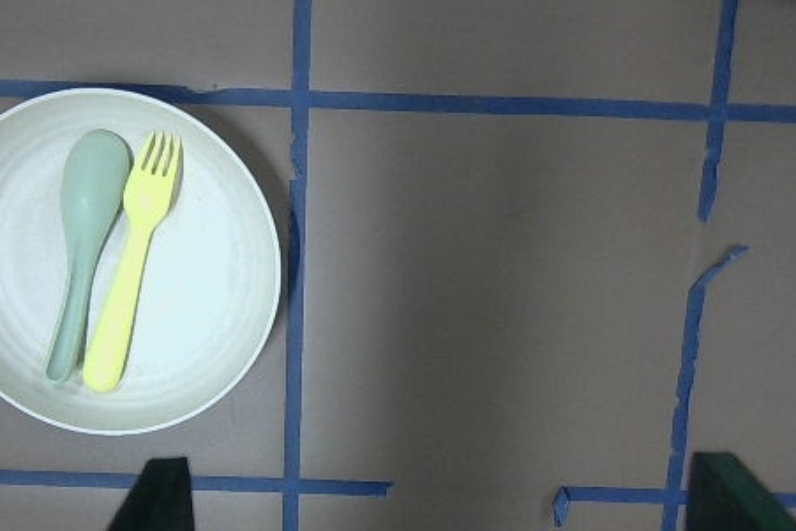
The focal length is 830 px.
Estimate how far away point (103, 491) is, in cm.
51.9
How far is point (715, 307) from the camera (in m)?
0.494
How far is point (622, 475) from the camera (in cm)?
51.6
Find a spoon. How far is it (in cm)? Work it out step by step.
Pixel: (94, 173)
Edges: (46, 371), (106, 130)
Size in the image = sqrt((106 - 46)^2 + (371 - 130)^2) = 248 px
Physical size ≈ 14.8 cm
Depth = focal length * physical size / size in the image = 830 * 14.8 / 248 = 49.5 cm
